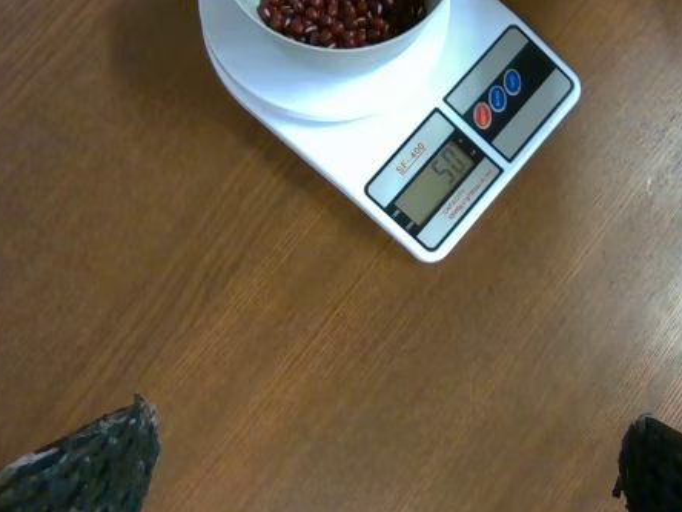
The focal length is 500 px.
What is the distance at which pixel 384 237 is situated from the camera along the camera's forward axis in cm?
30.8

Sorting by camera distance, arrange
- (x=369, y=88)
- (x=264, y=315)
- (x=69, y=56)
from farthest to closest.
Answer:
(x=69, y=56), (x=264, y=315), (x=369, y=88)

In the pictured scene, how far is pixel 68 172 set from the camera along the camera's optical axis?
0.324 meters

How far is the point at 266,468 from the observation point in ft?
0.964

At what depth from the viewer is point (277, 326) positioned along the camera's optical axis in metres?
0.304

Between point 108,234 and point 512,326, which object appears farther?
point 108,234

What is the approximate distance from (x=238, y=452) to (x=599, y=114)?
309 millimetres

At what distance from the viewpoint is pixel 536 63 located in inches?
11.71

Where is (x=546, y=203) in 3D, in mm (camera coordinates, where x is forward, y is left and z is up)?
(305, -130, 33)

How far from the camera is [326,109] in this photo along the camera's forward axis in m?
0.283

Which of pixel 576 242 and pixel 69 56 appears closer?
pixel 576 242

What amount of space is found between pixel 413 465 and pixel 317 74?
231 mm

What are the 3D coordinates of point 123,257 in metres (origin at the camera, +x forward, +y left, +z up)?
(0.315, 0.129, -0.001)

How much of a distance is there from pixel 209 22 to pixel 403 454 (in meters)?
0.272

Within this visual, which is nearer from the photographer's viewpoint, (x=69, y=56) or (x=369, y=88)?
(x=369, y=88)

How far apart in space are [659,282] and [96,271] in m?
0.348

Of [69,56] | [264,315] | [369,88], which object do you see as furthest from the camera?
[69,56]

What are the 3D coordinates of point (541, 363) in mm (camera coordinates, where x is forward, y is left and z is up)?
(293, -123, -66)

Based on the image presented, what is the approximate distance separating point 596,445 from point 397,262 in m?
0.165

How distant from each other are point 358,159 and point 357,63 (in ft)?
0.176

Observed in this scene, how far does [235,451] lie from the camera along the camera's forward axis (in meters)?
0.296

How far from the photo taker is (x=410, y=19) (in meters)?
0.270

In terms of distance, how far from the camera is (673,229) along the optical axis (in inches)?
11.75
